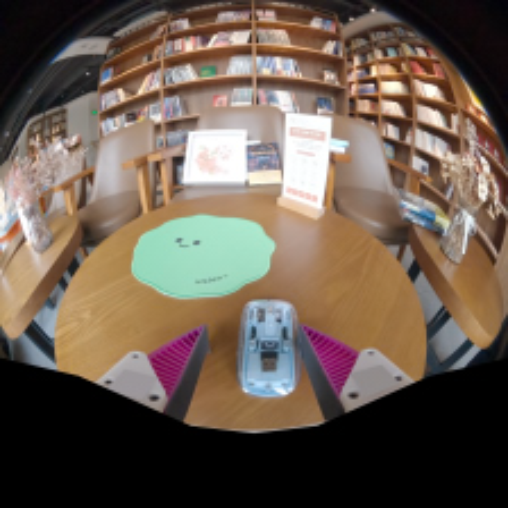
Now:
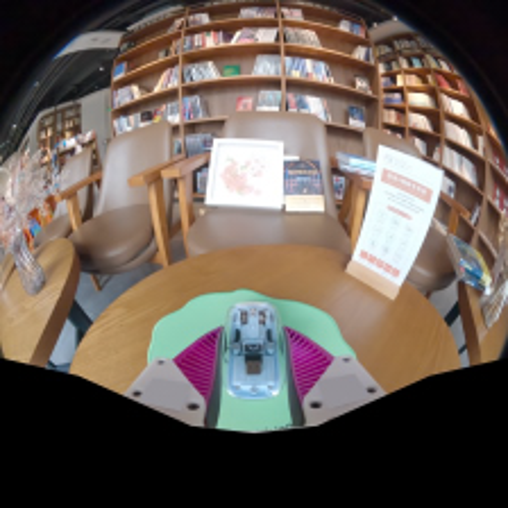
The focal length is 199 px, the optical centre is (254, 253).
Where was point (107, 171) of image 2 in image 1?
[99, 164]
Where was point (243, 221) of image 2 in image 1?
[212, 192]
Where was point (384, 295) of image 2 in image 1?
[309, 217]
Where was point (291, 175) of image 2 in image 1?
[253, 156]
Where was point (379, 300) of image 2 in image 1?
[306, 221]
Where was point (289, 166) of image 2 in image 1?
[251, 149]
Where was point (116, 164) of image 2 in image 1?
[107, 158]
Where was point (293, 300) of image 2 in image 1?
[234, 218]
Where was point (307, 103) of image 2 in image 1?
[276, 97]
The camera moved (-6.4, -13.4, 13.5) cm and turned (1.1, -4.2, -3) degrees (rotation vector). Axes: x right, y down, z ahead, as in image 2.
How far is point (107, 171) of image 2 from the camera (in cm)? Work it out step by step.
Match in image 1: (99, 164)
Lens distortion: too large to triangulate
Estimated depth: about 78.9 cm
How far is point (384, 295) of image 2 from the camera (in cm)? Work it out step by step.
Match in image 1: (309, 217)
Lens distortion: too large to triangulate
Estimated depth: about 27.1 cm
